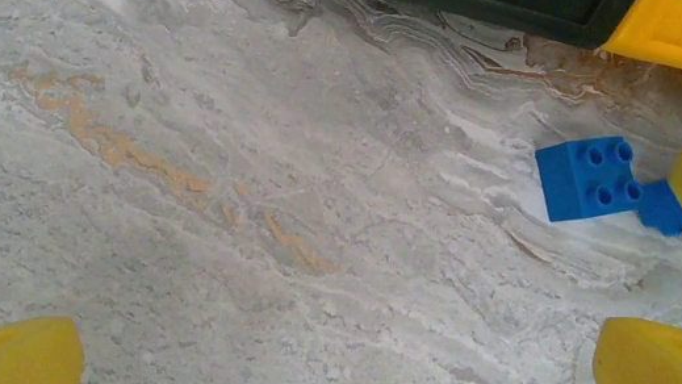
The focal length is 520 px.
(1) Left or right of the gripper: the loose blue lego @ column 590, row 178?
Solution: right
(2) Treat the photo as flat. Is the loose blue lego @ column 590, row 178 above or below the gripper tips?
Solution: above
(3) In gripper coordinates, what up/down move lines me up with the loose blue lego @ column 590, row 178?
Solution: down by 2.6 centimetres
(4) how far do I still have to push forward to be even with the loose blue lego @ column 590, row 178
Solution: 11.4 centimetres
